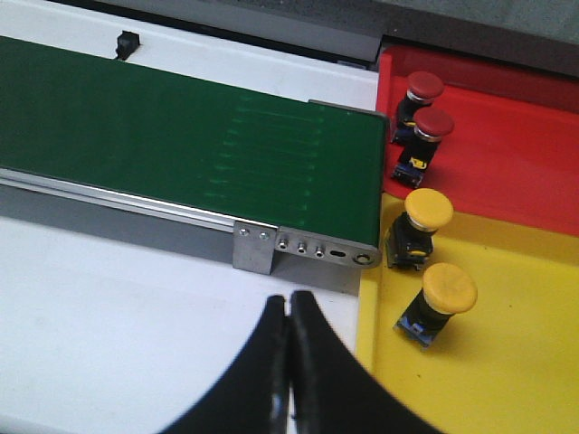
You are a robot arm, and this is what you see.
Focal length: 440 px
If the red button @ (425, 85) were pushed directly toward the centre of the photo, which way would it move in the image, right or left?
Left
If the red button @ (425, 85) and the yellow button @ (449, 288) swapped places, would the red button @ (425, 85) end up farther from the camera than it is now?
No
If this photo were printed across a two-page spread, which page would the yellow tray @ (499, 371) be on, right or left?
Right
